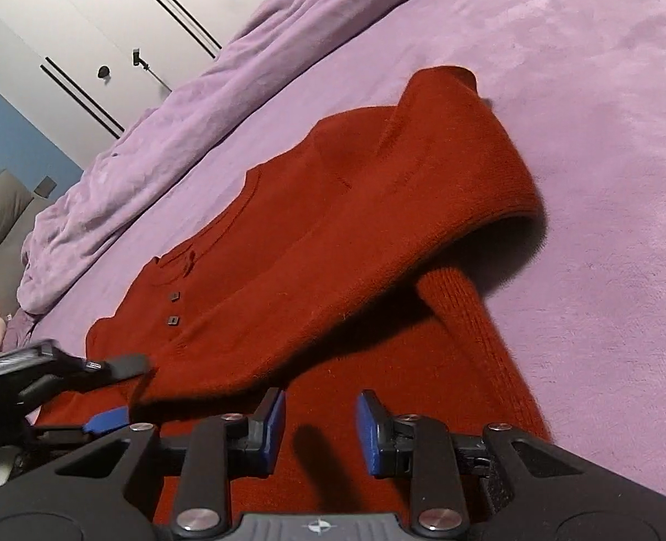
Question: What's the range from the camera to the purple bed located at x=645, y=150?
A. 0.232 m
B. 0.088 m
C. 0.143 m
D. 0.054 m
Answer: C.

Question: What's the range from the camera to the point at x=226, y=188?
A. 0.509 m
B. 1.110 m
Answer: A.

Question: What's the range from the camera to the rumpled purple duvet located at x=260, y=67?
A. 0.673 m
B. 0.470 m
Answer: A.

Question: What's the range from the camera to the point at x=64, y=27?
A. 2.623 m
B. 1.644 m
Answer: B.

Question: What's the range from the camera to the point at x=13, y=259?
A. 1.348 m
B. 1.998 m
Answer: A.

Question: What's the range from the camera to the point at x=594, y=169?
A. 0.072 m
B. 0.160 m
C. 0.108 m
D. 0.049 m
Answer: B.

